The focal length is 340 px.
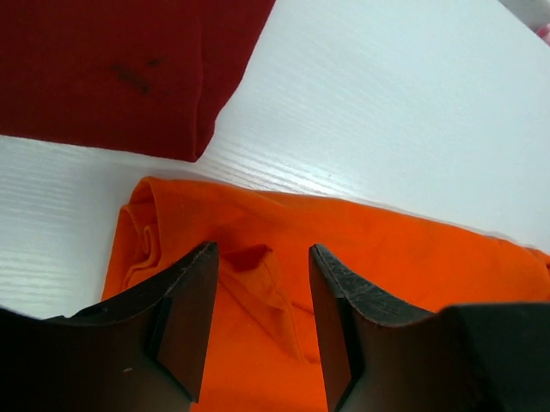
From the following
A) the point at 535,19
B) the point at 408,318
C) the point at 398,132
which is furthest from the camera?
the point at 535,19

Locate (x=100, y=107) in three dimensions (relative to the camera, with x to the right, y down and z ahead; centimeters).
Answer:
(-7.9, -4.6, 14.9)

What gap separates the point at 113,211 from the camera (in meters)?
0.176

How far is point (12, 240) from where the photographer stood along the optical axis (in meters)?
0.160

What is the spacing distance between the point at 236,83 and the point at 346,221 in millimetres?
113

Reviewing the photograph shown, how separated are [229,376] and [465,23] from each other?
0.306 m

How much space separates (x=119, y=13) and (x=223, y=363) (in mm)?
203

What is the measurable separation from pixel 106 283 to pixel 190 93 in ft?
0.358

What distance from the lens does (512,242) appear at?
326mm

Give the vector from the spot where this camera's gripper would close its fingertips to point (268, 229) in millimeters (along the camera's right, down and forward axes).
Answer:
(1, -5, 48)

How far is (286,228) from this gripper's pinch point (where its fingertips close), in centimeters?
5.4

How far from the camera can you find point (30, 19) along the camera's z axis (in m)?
0.130

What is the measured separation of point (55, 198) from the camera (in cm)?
16.4

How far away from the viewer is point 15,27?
0.129 metres

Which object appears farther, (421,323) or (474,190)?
(474,190)

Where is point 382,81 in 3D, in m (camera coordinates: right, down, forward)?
(0.072, -0.088, 0.228)

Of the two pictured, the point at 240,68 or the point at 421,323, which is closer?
the point at 421,323

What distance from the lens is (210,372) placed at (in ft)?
0.712

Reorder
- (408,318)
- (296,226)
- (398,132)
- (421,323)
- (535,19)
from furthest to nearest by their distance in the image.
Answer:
1. (535,19)
2. (398,132)
3. (296,226)
4. (408,318)
5. (421,323)

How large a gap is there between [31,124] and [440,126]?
260mm

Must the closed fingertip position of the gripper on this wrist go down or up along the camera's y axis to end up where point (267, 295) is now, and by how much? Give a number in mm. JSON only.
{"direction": "down", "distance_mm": 30}

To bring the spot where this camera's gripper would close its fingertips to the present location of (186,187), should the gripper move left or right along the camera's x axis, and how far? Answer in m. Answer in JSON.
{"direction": "left", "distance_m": 0.040}

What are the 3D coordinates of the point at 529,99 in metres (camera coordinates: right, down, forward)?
(0.224, -0.099, 0.296)

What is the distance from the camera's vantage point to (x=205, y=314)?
122 millimetres

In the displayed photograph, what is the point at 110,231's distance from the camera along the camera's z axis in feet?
0.582

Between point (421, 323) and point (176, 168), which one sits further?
point (176, 168)

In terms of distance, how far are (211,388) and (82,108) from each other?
183mm
